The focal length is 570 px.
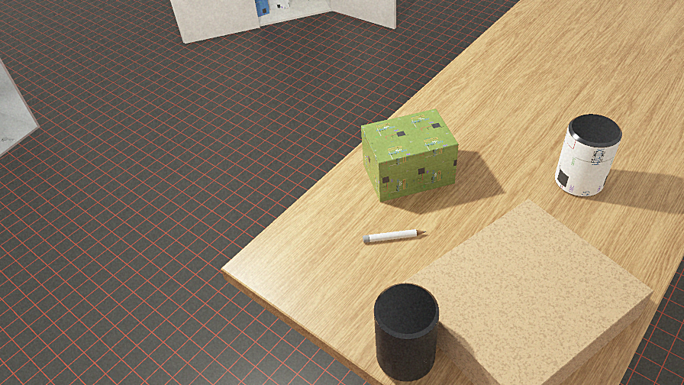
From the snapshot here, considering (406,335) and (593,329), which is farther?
(593,329)

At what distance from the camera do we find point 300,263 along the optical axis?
2.758 feet

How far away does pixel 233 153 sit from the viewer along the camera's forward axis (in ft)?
6.591

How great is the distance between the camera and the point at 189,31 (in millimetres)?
2504

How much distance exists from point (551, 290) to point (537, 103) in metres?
0.458

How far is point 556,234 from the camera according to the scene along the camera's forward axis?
771 mm

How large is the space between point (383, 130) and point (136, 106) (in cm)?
161.4

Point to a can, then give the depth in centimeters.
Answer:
(406, 331), 62.8 centimeters

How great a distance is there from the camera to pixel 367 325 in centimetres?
76.1

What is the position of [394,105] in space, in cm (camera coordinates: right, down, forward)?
(19.4, -32.1, 212.9)

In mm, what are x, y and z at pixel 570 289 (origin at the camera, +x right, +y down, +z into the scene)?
(283, 120, 710)

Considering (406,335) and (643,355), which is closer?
(406,335)

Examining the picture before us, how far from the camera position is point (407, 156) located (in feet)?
2.812

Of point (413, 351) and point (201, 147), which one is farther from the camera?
point (201, 147)

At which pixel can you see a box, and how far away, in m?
(409, 154), 0.859 m

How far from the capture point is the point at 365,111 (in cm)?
211.9

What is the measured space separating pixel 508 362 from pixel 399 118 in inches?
16.67

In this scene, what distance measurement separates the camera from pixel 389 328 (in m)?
0.632

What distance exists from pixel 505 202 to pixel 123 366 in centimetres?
108.5
